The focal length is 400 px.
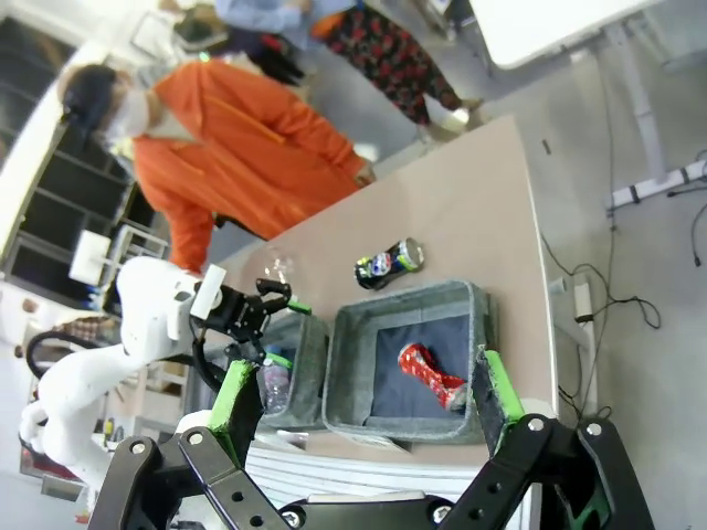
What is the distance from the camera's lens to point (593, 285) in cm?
128.5

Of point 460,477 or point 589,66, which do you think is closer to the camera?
point 460,477

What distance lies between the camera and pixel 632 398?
41.62 inches

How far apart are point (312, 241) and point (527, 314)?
617 millimetres

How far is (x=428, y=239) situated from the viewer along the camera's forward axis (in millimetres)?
745

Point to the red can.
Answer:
(431, 374)

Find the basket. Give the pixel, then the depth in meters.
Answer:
[348, 366], 0.728 meters

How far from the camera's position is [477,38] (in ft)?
7.034

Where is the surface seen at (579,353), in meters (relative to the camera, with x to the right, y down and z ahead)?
(0.774, 0.278, 1.216)

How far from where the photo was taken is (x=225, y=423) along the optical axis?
0.116 meters

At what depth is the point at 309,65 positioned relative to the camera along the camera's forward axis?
149.49 inches

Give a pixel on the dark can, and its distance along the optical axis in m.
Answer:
(389, 262), 0.734 m

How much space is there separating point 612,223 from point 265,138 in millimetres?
1251

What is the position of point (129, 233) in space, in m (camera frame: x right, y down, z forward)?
(-3.159, -0.554, 5.085)

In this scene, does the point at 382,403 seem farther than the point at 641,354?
No

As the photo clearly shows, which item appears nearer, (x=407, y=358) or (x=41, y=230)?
(x=407, y=358)

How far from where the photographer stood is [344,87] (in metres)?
3.090

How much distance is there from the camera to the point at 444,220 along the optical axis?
72.9 cm

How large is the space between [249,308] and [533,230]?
46.1 cm

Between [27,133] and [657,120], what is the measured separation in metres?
6.647
